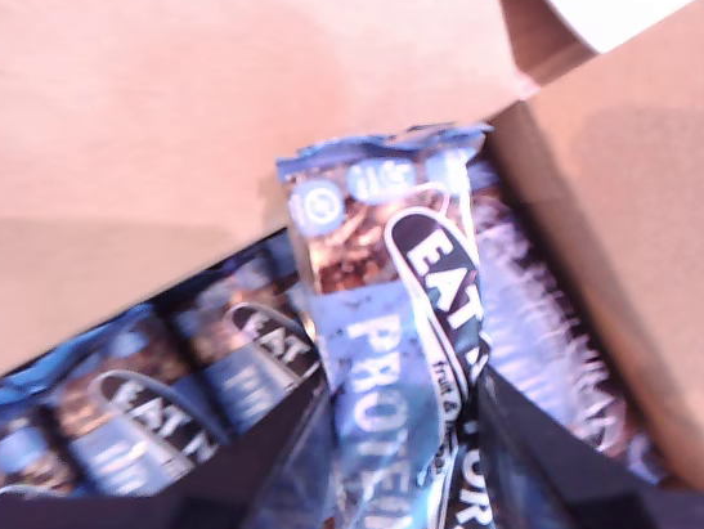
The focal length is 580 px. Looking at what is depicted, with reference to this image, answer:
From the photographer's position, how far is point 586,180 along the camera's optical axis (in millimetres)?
146

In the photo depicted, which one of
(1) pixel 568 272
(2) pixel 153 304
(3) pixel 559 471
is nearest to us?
(3) pixel 559 471

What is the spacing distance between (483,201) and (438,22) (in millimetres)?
62

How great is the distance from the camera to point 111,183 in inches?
5.31

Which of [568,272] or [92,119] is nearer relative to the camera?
[92,119]

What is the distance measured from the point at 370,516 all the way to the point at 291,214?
63mm

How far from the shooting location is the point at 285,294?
0.206m

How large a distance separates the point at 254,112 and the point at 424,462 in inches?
3.34

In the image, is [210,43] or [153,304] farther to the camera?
[153,304]

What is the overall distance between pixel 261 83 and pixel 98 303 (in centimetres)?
6.8

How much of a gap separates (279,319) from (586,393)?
4.14 inches

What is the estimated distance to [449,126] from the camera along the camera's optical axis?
11.7 cm

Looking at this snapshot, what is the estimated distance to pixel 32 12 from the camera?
0.114m

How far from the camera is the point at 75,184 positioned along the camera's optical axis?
0.437 feet

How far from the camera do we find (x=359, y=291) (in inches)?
4.52

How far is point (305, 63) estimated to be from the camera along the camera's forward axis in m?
0.132

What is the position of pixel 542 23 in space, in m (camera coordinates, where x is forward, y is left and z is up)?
(0.227, -0.076, 0.096)

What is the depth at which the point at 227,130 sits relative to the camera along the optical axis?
13.5cm

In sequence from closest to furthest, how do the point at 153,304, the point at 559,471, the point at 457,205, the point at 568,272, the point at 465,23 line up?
1. the point at 559,471
2. the point at 457,205
3. the point at 465,23
4. the point at 568,272
5. the point at 153,304

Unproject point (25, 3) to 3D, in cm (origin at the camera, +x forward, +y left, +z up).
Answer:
(11.3, 6.2, 4.9)

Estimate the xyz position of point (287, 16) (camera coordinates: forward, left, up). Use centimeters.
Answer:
(12.6, 1.4, 5.3)

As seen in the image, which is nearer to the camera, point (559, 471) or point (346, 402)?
point (559, 471)

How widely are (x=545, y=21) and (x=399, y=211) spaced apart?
157 mm
